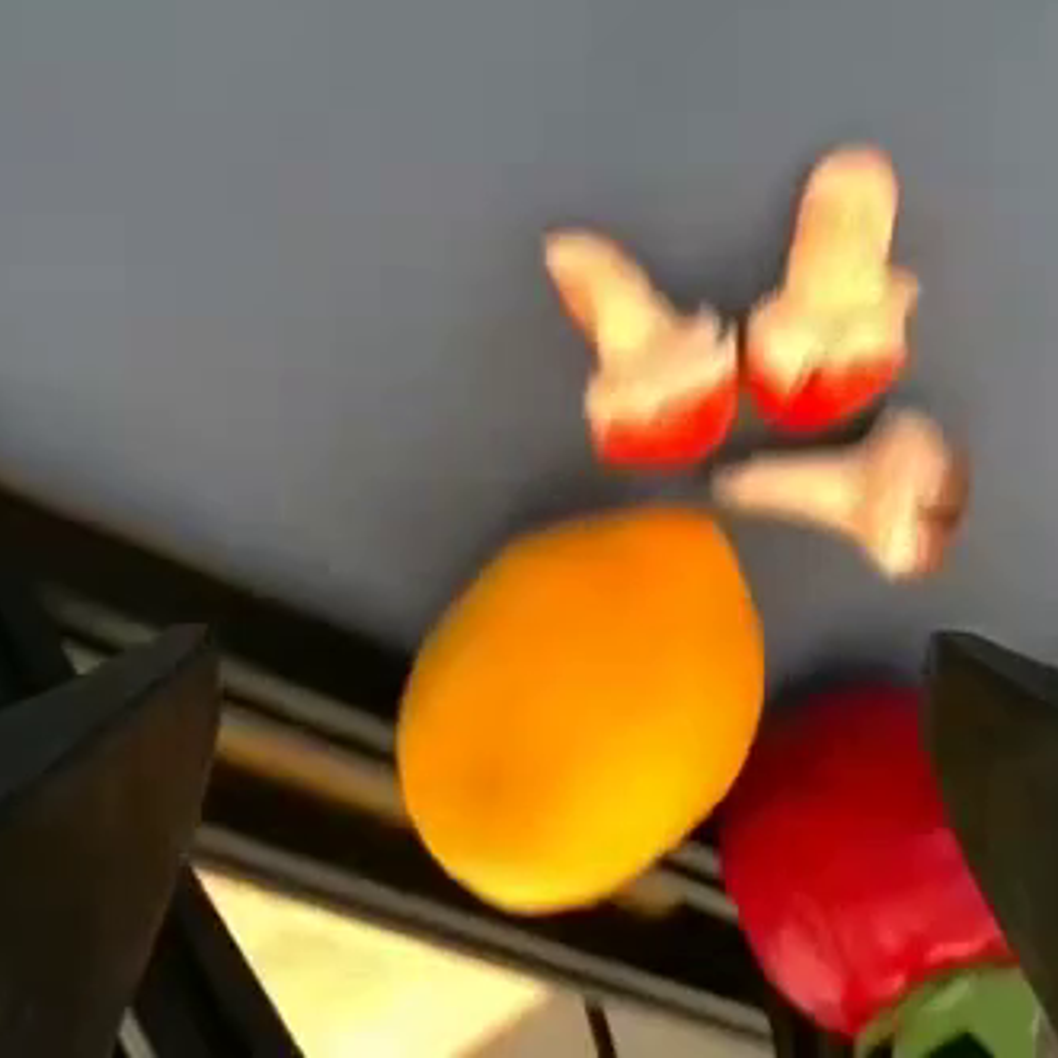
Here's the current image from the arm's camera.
Question: I need the width of the orange fruit at column 583, row 695.
Answer: 0.071 metres

